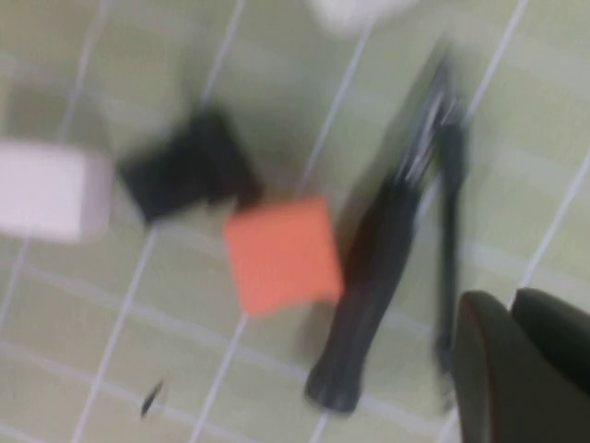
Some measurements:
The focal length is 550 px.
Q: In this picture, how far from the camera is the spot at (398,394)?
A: 26.8 cm
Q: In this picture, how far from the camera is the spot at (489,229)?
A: 24.9 cm
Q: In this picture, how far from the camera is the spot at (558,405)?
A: 7.3 cm
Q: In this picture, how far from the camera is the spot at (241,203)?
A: 24.8 cm
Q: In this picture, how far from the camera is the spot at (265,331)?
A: 27.0 cm
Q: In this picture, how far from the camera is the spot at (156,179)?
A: 24.6 cm
